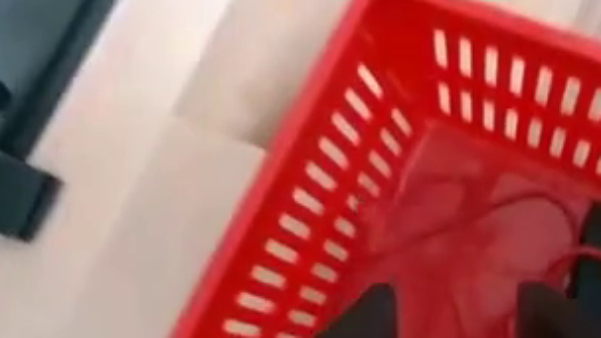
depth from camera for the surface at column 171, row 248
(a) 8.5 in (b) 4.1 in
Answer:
(a)
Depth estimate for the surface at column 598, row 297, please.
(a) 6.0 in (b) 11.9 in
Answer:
(a)
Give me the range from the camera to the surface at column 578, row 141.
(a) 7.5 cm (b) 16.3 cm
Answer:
(b)
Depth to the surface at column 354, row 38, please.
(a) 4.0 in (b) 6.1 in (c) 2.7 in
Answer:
(b)
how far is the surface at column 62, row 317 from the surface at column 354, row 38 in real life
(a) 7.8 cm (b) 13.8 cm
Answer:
(b)
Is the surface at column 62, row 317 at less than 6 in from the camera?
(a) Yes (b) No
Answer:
(b)
